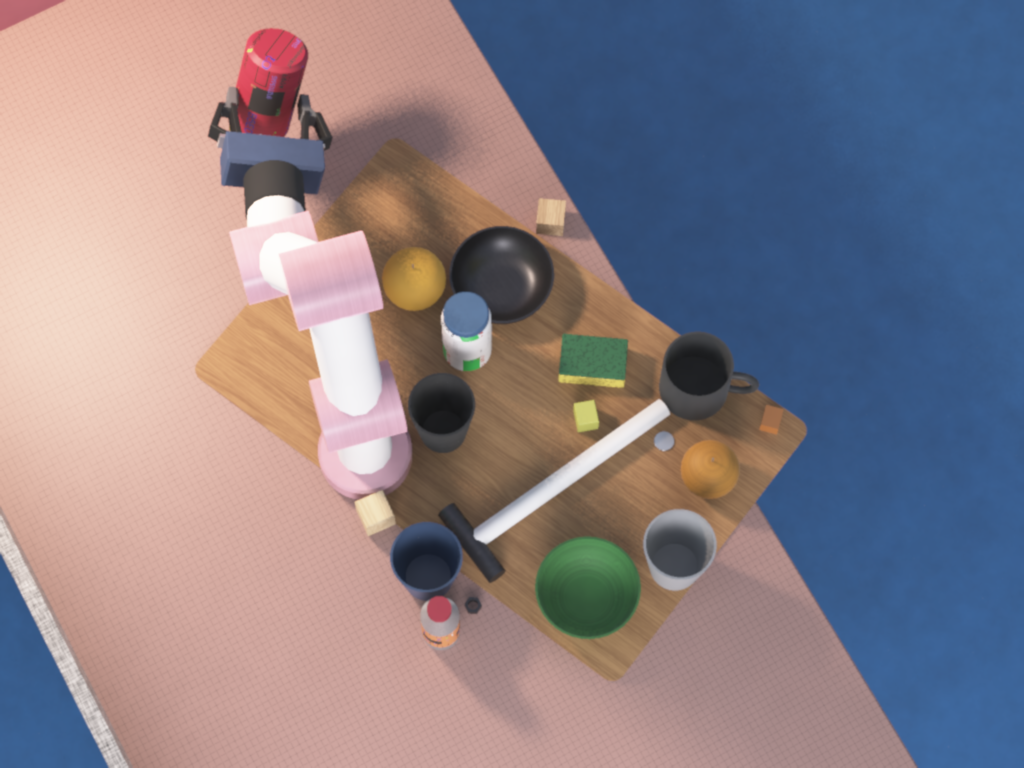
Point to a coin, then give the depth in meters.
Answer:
(664, 441), 3.285 meters

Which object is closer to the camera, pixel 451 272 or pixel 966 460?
pixel 451 272

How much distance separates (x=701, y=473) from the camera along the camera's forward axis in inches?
126.18

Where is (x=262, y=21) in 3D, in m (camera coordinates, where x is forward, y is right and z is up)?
(3.491, -0.343, 0.498)

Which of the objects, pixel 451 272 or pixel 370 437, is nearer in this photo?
pixel 370 437

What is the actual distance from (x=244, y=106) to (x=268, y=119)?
0.113 feet

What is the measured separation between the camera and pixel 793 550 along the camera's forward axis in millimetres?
4072

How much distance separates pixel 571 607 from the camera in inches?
126.31

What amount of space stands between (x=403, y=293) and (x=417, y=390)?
0.149 metres

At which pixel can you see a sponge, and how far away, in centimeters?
(593,360), 328.7 centimeters

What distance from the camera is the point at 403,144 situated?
3427mm

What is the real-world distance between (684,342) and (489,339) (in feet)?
0.823

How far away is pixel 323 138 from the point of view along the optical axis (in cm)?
321.3

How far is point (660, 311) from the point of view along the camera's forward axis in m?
4.209

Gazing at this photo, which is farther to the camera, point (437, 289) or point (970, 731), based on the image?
point (970, 731)

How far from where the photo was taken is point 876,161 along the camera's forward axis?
4.302 metres

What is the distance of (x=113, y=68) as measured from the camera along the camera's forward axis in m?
3.466

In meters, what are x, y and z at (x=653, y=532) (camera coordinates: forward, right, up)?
(3.169, 0.177, -0.185)

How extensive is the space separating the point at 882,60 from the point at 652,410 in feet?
4.338
